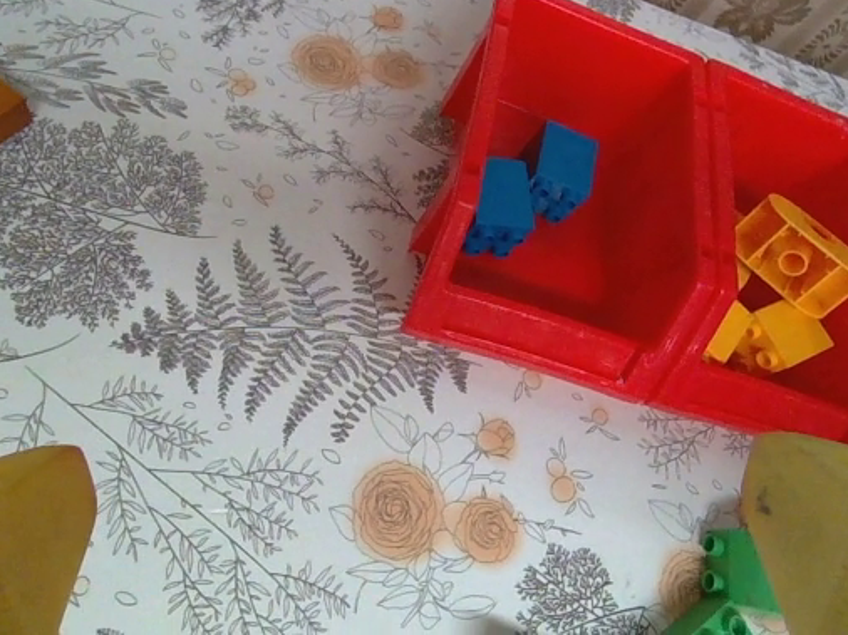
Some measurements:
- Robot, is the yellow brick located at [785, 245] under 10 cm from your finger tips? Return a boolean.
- false
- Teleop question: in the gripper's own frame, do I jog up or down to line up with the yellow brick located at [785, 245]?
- It's down in the gripper's frame.
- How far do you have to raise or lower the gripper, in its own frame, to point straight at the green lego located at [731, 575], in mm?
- Move 193 mm down.
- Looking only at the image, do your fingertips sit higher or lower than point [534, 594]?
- The fingertips are higher in the image.
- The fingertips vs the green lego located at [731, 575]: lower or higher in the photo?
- The fingertips are higher in the photo.
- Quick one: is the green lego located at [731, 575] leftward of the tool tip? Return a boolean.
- false
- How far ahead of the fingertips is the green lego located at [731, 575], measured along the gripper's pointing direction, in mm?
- 125 mm in the pointing direction.
